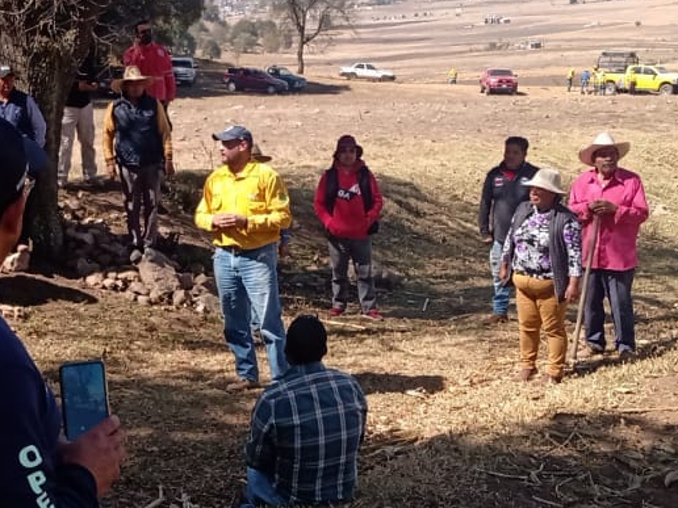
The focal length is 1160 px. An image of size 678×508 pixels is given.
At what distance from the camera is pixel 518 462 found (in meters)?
6.48

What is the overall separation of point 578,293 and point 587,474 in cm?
256

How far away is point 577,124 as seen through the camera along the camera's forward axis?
28641 millimetres

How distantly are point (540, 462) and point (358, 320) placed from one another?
17.5 feet

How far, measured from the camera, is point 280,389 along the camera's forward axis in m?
5.56

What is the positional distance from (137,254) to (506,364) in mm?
4065

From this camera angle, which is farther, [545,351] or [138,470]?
[545,351]

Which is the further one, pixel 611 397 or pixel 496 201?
pixel 496 201

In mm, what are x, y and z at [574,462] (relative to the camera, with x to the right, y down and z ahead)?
(1237, 1118, 6524)

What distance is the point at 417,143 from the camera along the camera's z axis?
23630mm

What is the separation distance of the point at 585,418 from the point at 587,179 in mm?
2526

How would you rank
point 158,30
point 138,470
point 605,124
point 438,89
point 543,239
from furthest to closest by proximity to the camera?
point 438,89 → point 158,30 → point 605,124 → point 543,239 → point 138,470

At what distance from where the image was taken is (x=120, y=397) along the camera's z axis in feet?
27.7

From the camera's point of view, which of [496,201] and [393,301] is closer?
[496,201]

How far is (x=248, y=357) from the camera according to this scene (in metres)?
8.64

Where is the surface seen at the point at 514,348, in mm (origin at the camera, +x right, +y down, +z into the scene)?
(1511, 832, 10636)

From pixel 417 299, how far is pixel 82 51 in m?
4.87

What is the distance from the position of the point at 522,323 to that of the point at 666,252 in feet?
31.5

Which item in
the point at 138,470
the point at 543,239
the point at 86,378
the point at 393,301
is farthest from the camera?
the point at 393,301

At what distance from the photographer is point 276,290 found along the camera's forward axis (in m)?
8.11

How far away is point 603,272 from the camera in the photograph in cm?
937

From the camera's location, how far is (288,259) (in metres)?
14.0

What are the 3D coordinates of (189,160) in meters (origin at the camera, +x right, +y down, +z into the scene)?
(-2.44, -1.53, 18.93)
